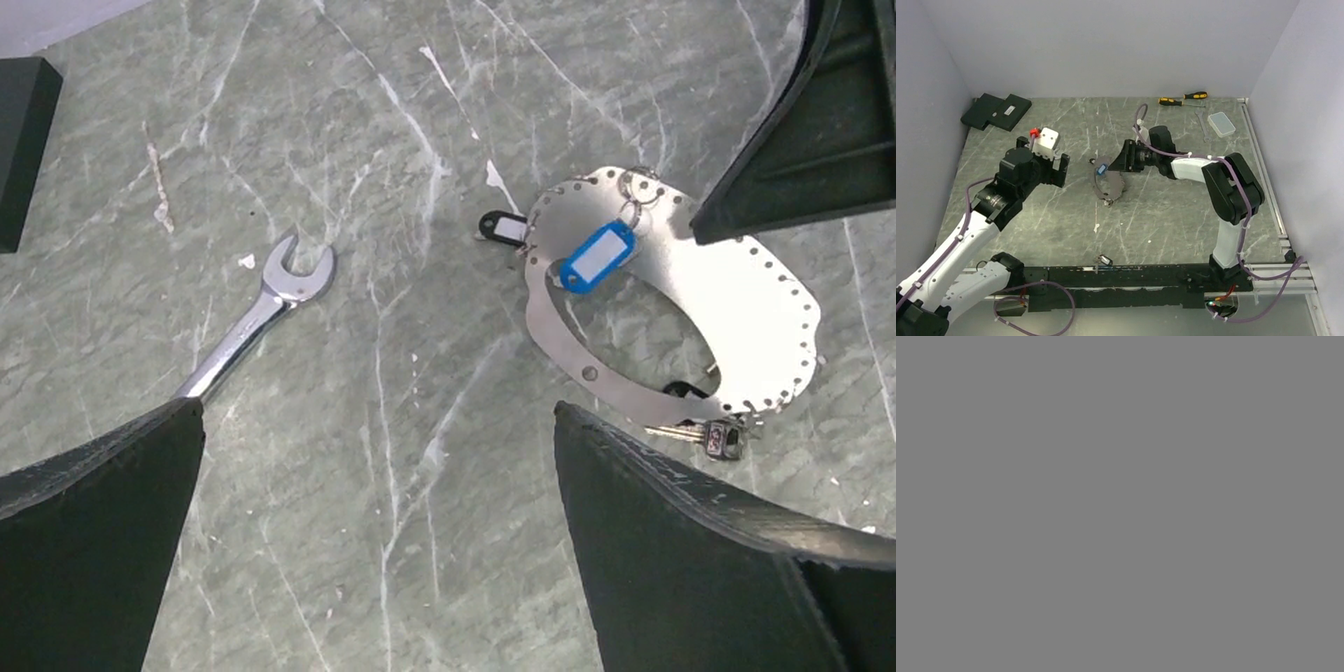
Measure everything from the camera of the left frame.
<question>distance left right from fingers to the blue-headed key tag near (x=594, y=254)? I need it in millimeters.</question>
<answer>right: 117 millimeters</answer>
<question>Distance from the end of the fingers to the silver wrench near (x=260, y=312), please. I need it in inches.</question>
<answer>around 10.5 inches</answer>
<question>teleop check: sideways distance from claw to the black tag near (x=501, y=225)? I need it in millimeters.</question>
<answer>right: 69 millimeters</answer>
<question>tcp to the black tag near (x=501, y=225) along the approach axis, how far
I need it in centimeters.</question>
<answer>around 22.6 centimeters</answer>
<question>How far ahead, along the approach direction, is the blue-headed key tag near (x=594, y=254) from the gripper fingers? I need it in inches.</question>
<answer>around 7.2 inches</answer>
